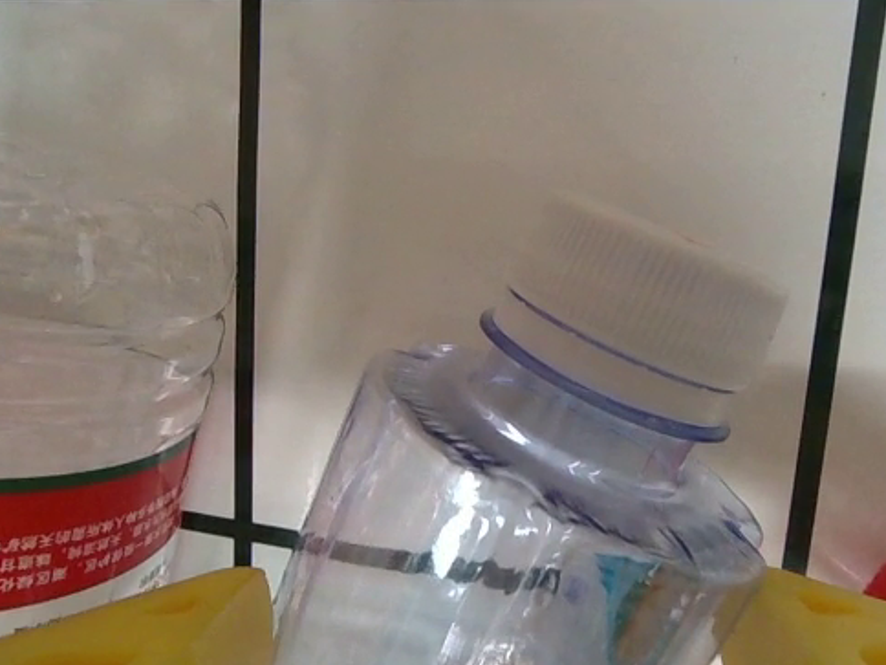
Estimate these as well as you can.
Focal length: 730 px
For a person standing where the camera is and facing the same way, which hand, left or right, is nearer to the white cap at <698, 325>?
right
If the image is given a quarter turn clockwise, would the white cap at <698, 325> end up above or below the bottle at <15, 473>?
below
